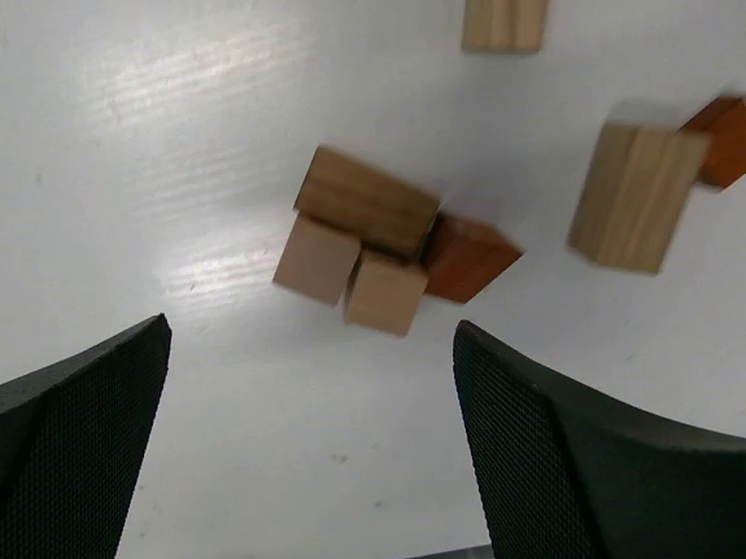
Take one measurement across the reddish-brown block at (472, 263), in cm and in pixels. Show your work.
Actual size ≈ 3.4 cm
Opposite edges: (425, 249), (501, 272)
Apparent size = √((501 - 425)² + (272 - 249)²) = 79 px
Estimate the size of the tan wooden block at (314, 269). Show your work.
Actual size ≈ 3.2 cm
Opposite edges: (304, 295), (330, 229)
Apparent size = √((330 - 304)² + (295 - 229)²) = 71 px
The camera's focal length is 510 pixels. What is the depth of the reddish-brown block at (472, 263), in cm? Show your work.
Depth = focal length × actual size / apparent size = 510 × 3.4 / 79 = 21.9 cm
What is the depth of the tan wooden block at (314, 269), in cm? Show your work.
Depth = focal length × actual size / apparent size = 510 × 3.2 / 71 = 23.0 cm
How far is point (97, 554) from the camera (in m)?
0.105
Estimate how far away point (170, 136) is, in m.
0.230
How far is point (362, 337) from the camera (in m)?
0.261
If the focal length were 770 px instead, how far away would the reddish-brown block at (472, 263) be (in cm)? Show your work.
Depth = focal length × actual size / apparent size = 770 × 3.4 / 79 = 33.1 cm
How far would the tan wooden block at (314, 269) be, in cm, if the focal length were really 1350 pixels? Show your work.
Depth = focal length × actual size / apparent size = 1350 × 3.2 / 71 = 60.8 cm
